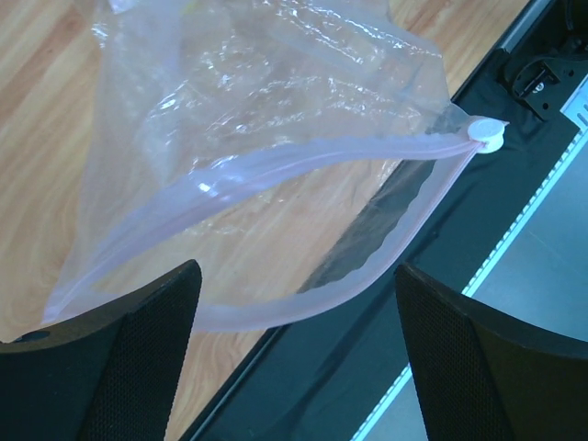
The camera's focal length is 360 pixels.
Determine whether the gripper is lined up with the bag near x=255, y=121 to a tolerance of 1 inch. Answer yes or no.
No

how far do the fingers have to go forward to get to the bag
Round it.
7 inches

